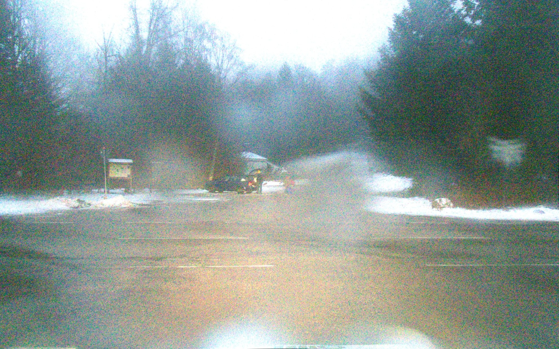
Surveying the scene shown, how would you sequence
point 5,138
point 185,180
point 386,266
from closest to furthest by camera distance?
point 386,266 → point 5,138 → point 185,180

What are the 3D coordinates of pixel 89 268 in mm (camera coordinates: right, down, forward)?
(-3146, 1485, 7592)

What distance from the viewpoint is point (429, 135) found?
117ft

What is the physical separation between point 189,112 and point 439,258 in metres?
30.6

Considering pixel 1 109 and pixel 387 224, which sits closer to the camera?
pixel 387 224

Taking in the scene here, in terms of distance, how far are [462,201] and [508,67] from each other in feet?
43.6

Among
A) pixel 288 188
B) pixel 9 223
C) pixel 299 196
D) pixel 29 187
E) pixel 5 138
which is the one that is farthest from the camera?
pixel 288 188

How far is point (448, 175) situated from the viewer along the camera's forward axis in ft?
134

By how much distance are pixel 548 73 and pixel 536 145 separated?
4951 mm

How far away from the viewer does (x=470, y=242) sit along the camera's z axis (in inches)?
425

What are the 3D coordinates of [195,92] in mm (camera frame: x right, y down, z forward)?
(-6551, -5599, 34602)

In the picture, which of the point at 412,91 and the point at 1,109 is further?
the point at 412,91

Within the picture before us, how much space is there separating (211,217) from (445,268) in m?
9.92

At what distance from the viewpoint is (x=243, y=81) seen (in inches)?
1633

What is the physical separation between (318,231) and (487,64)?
25.1 meters

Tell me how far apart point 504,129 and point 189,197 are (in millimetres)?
22416

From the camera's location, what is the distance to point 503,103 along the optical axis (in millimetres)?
32718

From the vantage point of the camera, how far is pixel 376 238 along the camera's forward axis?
10999mm

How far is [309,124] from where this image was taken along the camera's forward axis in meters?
68.6

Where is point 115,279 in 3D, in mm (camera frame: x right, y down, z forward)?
(-2427, 1478, 6760)

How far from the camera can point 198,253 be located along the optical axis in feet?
29.6

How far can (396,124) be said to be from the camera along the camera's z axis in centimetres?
3832

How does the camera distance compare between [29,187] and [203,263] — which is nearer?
[203,263]
